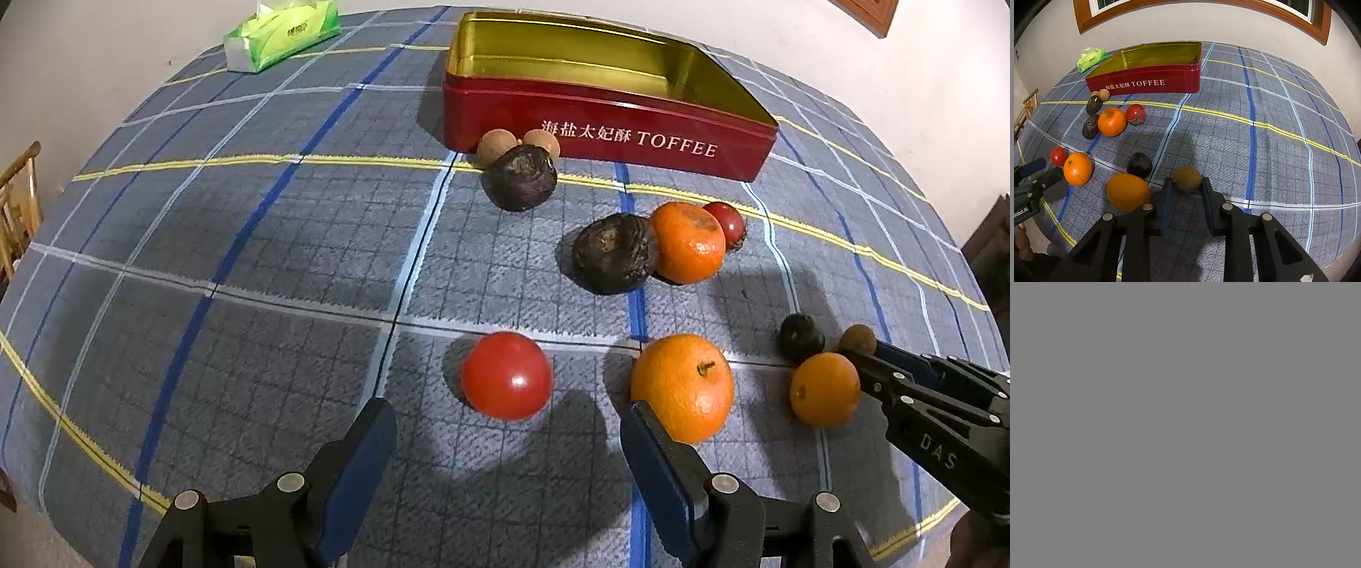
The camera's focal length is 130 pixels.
What's the additional depth of point (1151, 86) compared with the red persimmon-like fruit @ (1135, 114)? Tell me briefly.
by 1.8 inches
What's the additional depth of the blue plaid tablecloth @ (1274, 134) compared with the smooth orange fruit @ (1127, 192)? Tell me briefly.
by 2.4 inches
What's the additional depth of the red toffee tin @ (1148, 72) compared with the small brown fruit @ (1187, 178)? Tell me briefly.
by 2.7 inches
What's the additional depth of point (1253, 103) compared with point (1097, 182)? Tell me briefly.
by 2.6 inches
